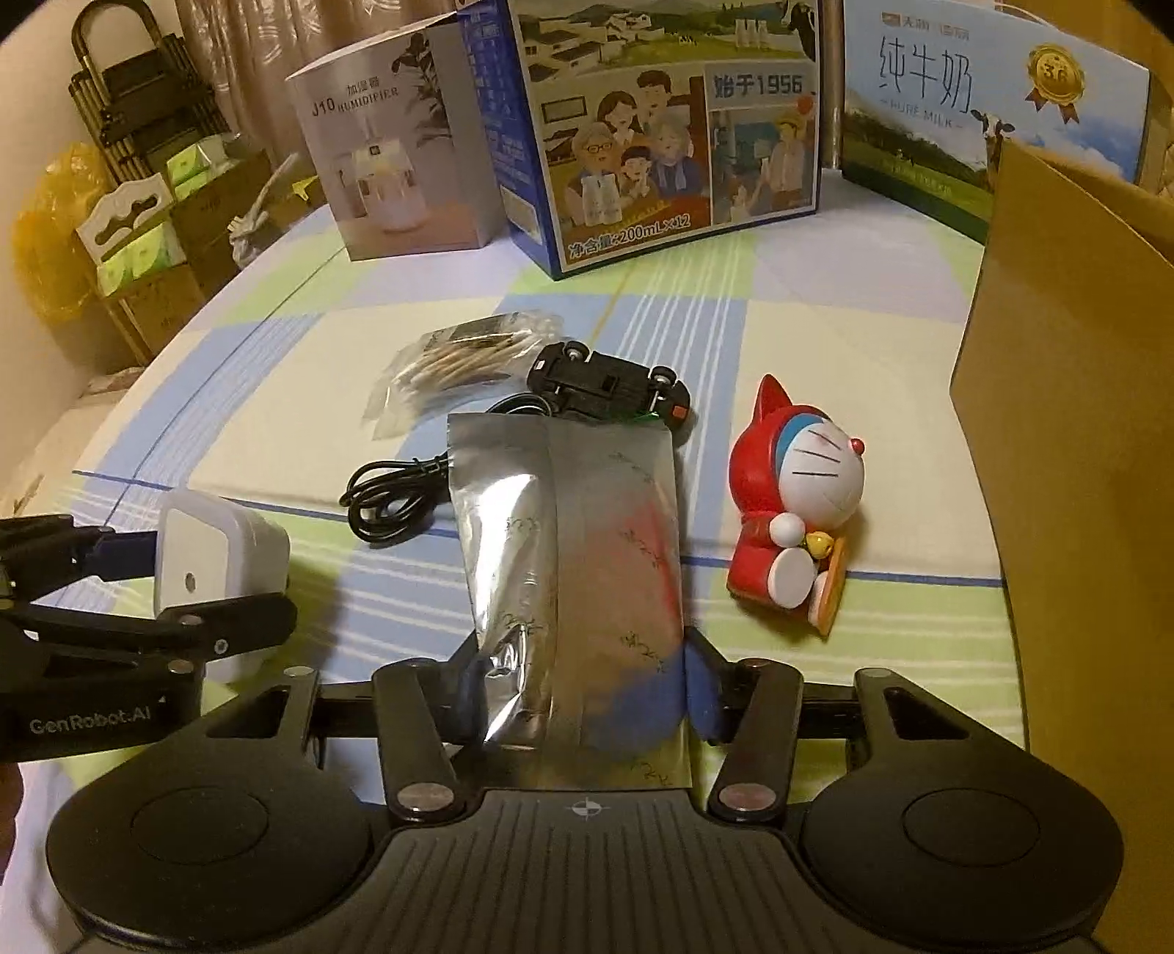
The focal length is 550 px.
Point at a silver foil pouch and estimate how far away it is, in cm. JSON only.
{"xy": [564, 508], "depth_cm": 13.7}
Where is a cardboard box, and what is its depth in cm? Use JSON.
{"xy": [646, 124], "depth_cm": 26.6}
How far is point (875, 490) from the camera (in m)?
0.194
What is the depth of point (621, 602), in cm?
12.8
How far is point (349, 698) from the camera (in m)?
0.084
